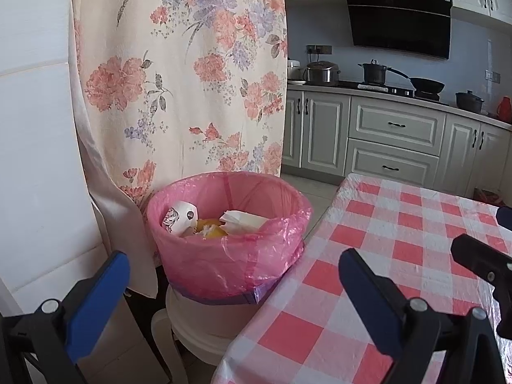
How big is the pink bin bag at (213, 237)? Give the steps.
Actual size ≈ 19.0 cm
Edge pixels: (154, 240), (302, 235)
Size in the image = √((302 - 154)² + (240 - 235)²) = 148 px
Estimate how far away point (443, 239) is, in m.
0.35
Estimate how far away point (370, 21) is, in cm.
156.7
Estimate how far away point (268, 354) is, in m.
0.22
